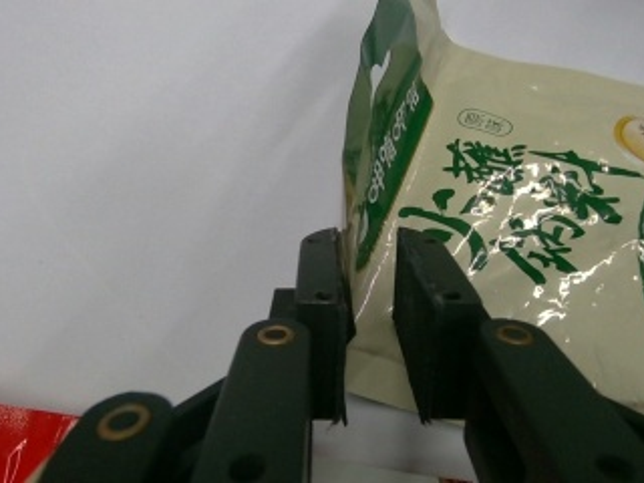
Estimate the distance that separates the green-and-cream sauce pouch located at (538,220) and the spot at pixel (137,361). Reply in plain English. A string stretched from the green-and-cream sauce pouch located at (538,220) to the spot at pixel (137,361) would measure 11.5 centimeters.
What's the camera's distance to the spot at pixel (323,61)? Reply in plain English. From where the picture was taken, the spot at pixel (323,61) is about 15.8 centimeters away.
how much further back is the spot at pixel (137,361) compared to the spot at pixel (459,296)
Reply in plain English. Relative to the camera, the spot at pixel (137,361) is deeper than the spot at pixel (459,296) by 4.2 centimeters.
